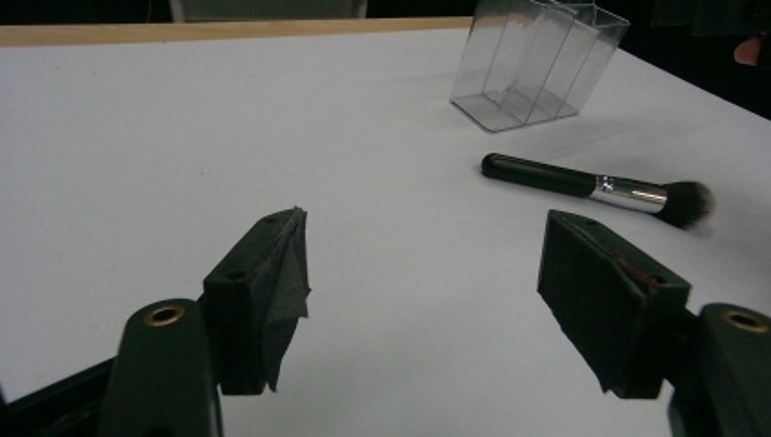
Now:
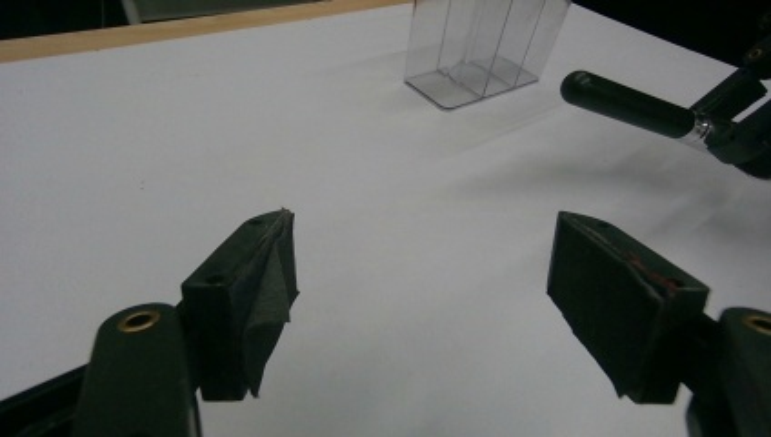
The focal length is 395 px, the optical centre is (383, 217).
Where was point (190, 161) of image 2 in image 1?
[243, 153]
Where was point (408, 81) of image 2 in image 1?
[453, 101]
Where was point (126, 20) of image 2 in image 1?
[171, 18]
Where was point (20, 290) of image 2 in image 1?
[84, 255]
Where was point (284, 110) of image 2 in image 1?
[334, 116]
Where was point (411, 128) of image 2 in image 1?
[454, 146]
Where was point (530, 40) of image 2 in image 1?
[576, 75]
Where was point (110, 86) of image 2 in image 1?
[172, 76]
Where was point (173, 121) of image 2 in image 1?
[230, 114]
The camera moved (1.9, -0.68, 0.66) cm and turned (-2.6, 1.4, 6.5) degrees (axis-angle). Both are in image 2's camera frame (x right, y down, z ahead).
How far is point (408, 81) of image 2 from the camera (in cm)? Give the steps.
Same point in image 1: (453, 101)
Lens distortion: small
Corrected for the turn = (453, 101) rotated by (2.6, -1.4, -6.5) degrees = (429, 75)
Shift in x = 429 - 408 = 21 px
Pixels from centre = 429 - 383 = 46 px
Depth = (focal length × move right - pixels from centre × move ahead) / shift = (395 × 1.9 - 46 × 0.66) / 21 = (750.5 - 30.36) / 21 = 720.14 / 21 = 34.3 cm
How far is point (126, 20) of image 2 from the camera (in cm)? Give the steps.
Same point in image 1: (171, 18)
Lens distortion: small
Corrected for the turn = (171, 18) rotated by (2.6, -1.4, -6.5) degrees = (130, 19)
Shift in x = 130 - 126 = 4 px, too small to triangulate
Depth ≈ 137.1 cm
